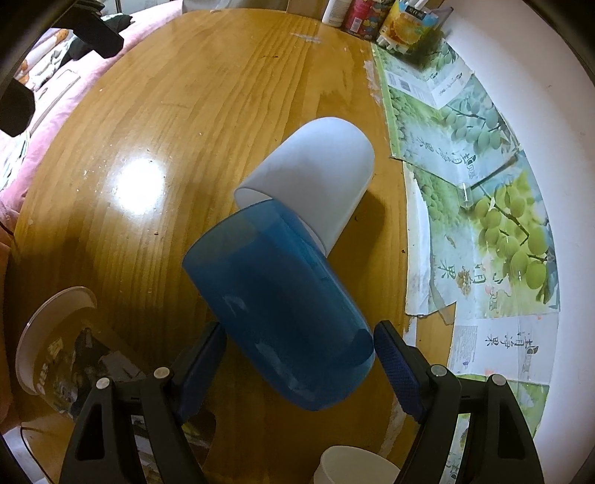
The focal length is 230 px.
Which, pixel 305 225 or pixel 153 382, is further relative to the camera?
pixel 305 225

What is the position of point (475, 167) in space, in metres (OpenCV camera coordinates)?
(0.205, -0.112, 0.194)

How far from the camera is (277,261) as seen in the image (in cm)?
9.5

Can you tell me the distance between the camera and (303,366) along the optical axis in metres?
0.094

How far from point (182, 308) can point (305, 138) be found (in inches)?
5.29

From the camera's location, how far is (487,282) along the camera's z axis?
17.6cm

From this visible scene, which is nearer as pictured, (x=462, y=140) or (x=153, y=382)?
(x=153, y=382)

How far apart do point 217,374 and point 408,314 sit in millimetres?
151

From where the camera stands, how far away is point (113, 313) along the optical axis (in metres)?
0.125

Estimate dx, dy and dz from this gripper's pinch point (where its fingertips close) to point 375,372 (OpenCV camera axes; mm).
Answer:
(56, 47, 27)

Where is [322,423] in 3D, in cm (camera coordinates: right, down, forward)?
(1.6, 11.9, 14.1)

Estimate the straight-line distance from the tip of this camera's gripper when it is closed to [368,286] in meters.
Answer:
0.066

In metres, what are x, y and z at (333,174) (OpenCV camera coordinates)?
(0.018, -0.049, 0.120)

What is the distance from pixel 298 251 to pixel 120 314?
139 millimetres

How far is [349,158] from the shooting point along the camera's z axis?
12.5cm

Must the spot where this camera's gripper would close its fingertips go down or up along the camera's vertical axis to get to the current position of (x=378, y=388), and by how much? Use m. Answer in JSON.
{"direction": "down", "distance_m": 0.062}

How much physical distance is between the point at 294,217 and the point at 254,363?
0.072 meters

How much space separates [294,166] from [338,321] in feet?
0.268

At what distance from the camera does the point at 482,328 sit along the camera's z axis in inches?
6.68

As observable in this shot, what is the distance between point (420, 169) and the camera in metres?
0.207

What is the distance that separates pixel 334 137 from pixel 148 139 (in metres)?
0.168

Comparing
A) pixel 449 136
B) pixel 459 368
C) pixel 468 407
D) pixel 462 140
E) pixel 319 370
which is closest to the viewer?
pixel 468 407

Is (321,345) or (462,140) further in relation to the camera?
(462,140)

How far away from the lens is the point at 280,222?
10.0cm

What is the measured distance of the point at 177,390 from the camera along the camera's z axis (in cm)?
6.2

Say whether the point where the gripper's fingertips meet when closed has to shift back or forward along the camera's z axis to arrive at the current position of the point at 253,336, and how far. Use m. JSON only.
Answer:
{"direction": "back", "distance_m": 0.034}

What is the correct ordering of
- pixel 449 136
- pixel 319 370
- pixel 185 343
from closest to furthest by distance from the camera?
pixel 319 370 < pixel 185 343 < pixel 449 136
